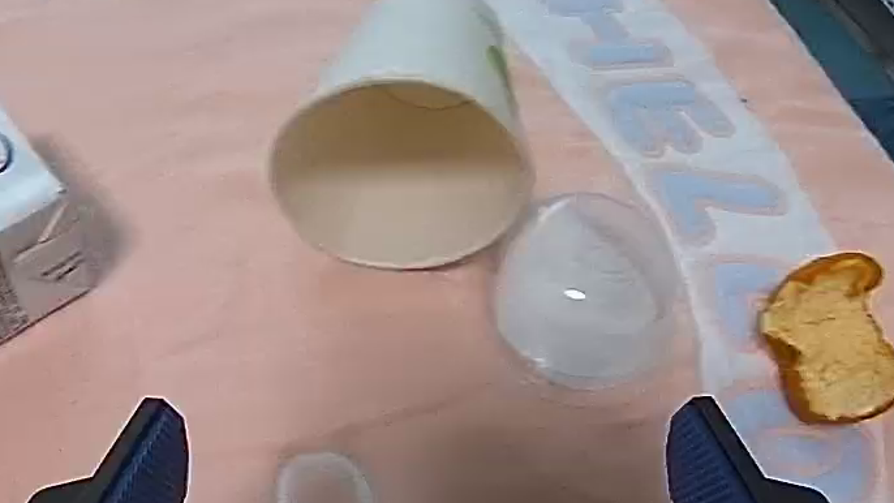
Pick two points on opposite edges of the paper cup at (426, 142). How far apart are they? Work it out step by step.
Real size: about 6.8 cm
Endpoints: (327, 70), (521, 211)
Apparent size = sqrt((521 - 327)^2 + (211 - 70)^2) = 240 px
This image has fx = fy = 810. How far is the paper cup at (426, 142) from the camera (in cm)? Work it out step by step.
Depth = focal length * real size / apparent size = 810 * 6.8 / 240 = 22.9 cm
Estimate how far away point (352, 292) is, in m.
0.241
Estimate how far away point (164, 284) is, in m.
0.234
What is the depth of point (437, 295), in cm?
24.5
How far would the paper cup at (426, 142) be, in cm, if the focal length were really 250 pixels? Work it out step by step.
Depth = focal length * real size / apparent size = 250 * 6.8 / 240 = 7.1 cm
